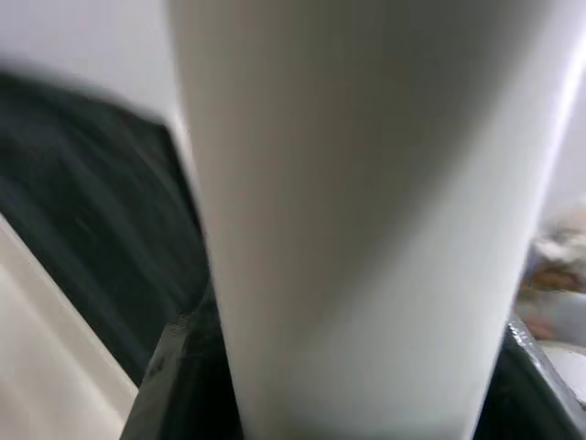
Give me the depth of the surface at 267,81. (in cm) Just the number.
4.3
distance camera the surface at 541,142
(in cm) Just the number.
4.8
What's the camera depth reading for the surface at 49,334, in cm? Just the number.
21.4
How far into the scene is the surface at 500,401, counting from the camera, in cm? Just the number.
6.1
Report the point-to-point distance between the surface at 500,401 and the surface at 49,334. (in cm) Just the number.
23.6
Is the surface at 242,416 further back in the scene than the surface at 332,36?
Yes.
